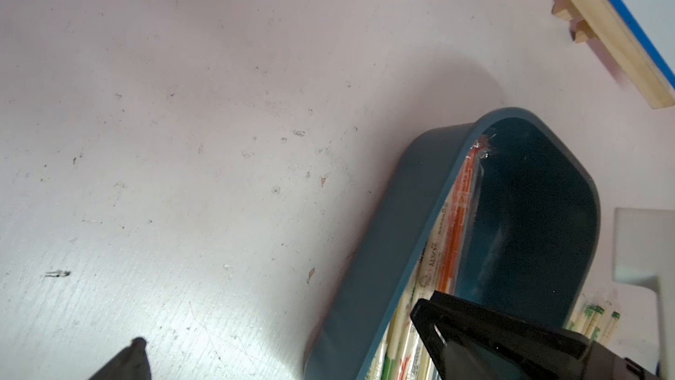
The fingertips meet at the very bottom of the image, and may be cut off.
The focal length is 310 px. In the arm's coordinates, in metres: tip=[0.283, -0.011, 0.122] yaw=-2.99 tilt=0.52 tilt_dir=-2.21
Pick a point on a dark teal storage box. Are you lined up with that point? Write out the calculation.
Dark teal storage box: pixel (534, 234)
Going straight down, the gripper lands at: (225, 256)
Error right in the picture ≈ 0.265 m
Error up in the picture ≈ -0.007 m (as if seen from straight overhead; perspective puts the point's pixel above the landing spot)
Picture right, in the arm's axes = (cos(yaw), sin(yaw)) = (cos(-2.99), sin(-2.99)) = (-0.989, -0.151)
Picture up, in the arm's axes = (-sin(yaw), cos(yaw)) = (0.151, -0.989)
Move = error right · picture right + error up · picture up = 0.265 · (-0.989, -0.151) + (-0.007) · (0.151, -0.989) = (-0.263, -0.033) m
New position = tip + move = (0.283, -0.011) + (-0.263, -0.033) = (0.020, -0.044) m
Distance to move = √((-0.263)² + (-0.033)²) = 0.265 m
Lined up (within 0.02 m)? 0.265 ≥ 0.02, so no
